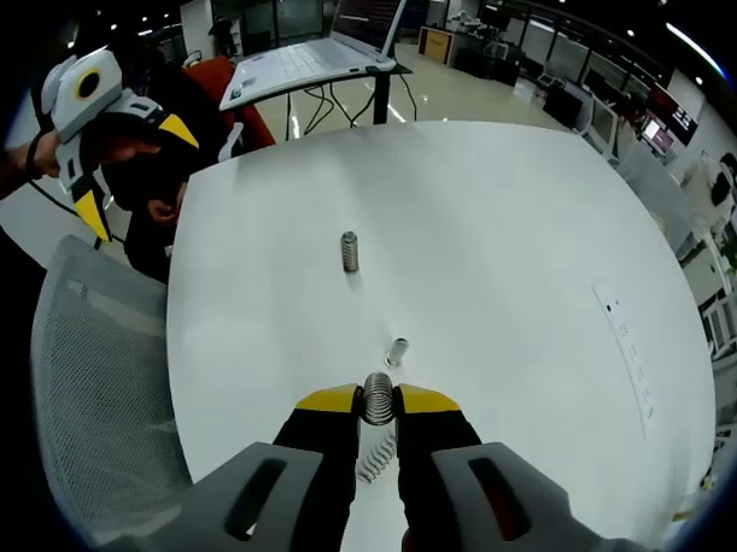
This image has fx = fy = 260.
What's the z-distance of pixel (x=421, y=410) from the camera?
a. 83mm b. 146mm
a. 83mm
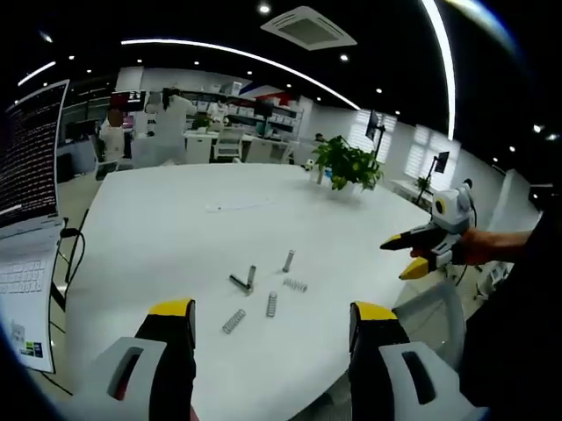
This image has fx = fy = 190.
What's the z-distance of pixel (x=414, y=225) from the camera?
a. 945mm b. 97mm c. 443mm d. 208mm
a. 945mm
